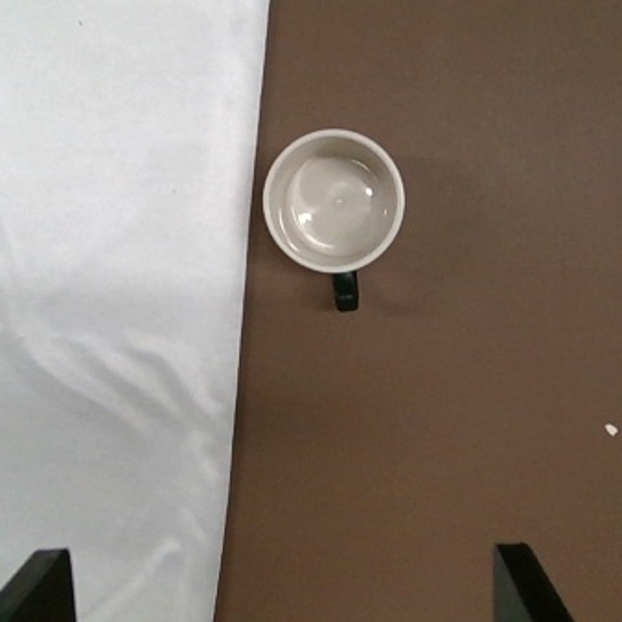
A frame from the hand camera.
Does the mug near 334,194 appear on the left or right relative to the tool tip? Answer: Right.
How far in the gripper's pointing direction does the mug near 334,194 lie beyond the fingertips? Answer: 404 mm.
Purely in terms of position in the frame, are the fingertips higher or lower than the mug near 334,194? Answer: Lower.
